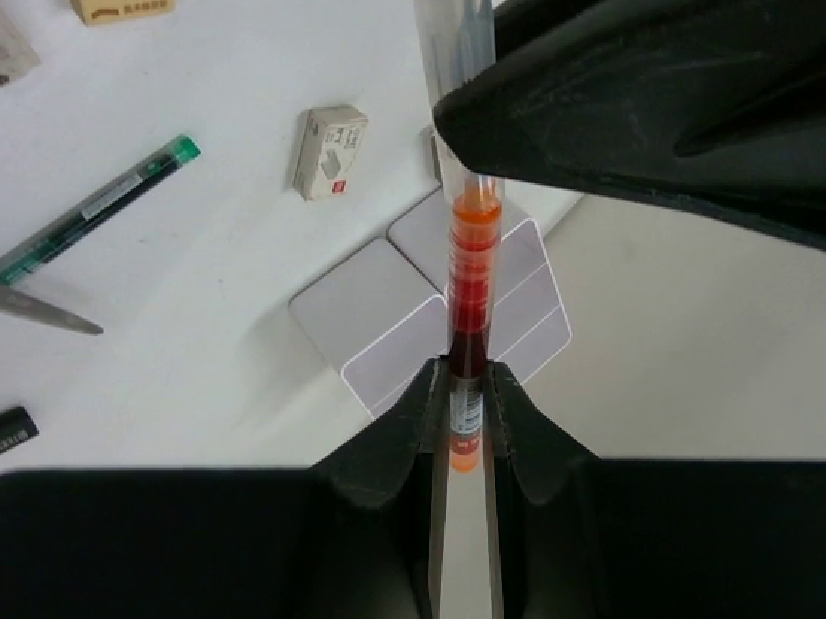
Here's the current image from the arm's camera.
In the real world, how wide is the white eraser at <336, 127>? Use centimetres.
3.0 centimeters
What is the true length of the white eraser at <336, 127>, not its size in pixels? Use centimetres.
5.5 centimeters
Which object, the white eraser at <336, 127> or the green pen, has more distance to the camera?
The white eraser
